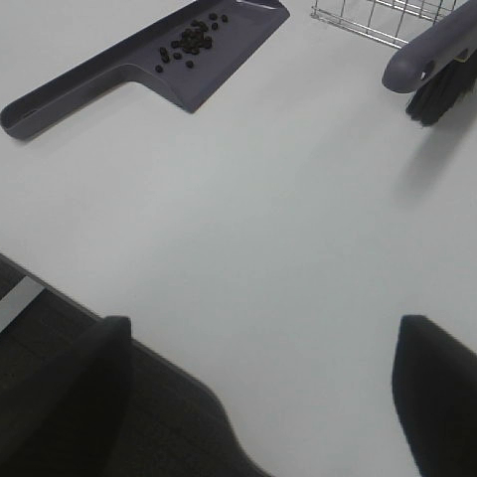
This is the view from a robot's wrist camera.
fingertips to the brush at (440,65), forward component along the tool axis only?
Roughly 0.292 m
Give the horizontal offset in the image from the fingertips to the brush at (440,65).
0.140 m right
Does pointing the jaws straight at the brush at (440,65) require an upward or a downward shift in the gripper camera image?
Up
